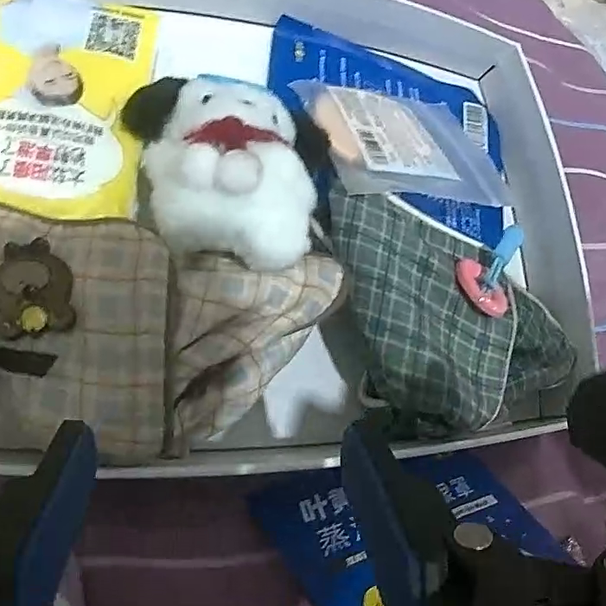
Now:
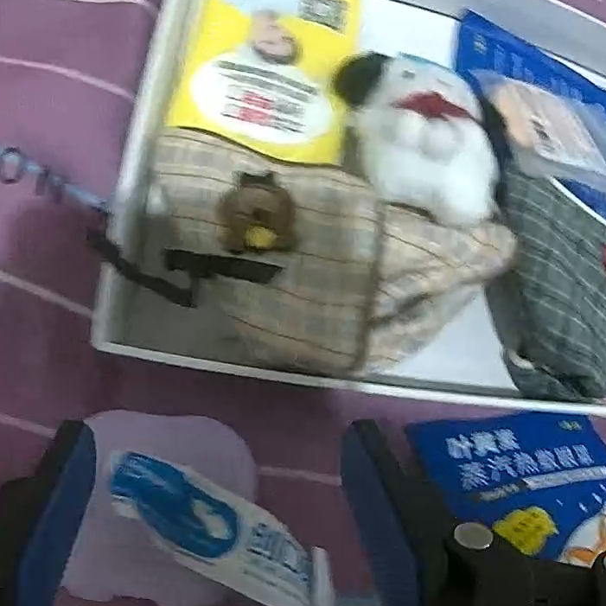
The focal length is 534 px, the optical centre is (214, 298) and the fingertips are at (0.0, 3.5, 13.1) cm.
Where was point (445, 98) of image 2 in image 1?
[246, 121]
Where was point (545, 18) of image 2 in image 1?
[374, 16]
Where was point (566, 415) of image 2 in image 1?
[435, 446]
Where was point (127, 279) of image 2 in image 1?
out of view
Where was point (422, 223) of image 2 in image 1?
[226, 273]
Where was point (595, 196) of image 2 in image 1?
[441, 205]
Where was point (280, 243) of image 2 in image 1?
[57, 322]
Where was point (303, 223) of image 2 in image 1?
[83, 294]
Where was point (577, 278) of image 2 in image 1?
[425, 304]
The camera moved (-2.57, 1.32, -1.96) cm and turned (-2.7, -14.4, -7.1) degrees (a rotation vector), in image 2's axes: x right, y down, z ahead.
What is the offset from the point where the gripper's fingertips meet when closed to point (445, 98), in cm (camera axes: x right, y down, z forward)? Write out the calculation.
In image 1: (246, 121)
Lens distortion: too large to triangulate
Depth by eye ≈ 17.0 cm
Right of the camera ≈ 8.3 cm
Down from the camera ≈ -7.2 cm
From the fingertips = (right, down, depth) − fingertips = (8.3, -7.2, 17.0) − (0.0, 3.5, 13.1) = (8.3, -10.7, 3.9) cm
Between the fingers? no
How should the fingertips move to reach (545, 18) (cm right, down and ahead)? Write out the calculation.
In image 1: (374, 16)
Lens distortion: too large to triangulate
Depth by eye ≈ 20.4 cm
Right of the camera ≈ 16.7 cm
Down from the camera ≈ -14.2 cm
From the fingertips = (right, down, depth) − fingertips = (16.7, -14.2, 20.4) − (0.0, 3.5, 13.1) = (16.7, -17.7, 7.3) cm
Between the fingers? no
